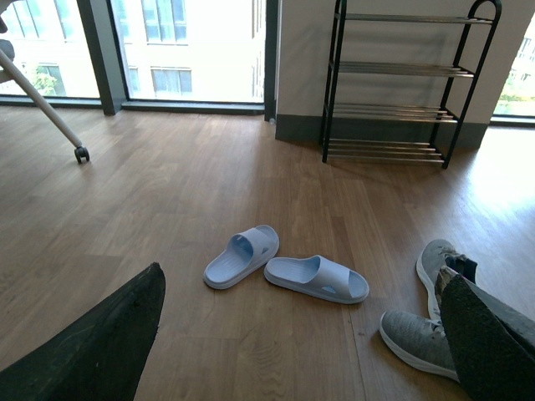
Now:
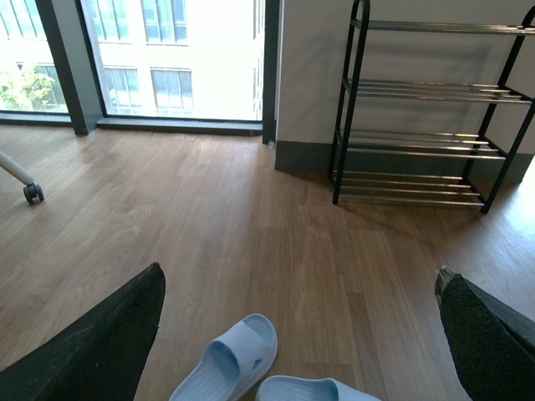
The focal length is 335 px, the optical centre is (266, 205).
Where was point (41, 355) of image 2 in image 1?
on the gripper
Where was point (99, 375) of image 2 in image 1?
on the gripper
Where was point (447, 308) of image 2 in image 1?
on the gripper
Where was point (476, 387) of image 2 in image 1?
on the gripper
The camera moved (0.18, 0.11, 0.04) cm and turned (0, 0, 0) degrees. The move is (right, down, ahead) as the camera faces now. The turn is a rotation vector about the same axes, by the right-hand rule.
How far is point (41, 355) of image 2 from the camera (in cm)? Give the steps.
Match in image 1: it moves with the camera, so can't triangulate
Depth by eye ~ 6.3 cm
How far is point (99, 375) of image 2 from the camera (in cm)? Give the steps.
Match in image 1: it moves with the camera, so can't triangulate
Depth by eye ~ 6.8 cm
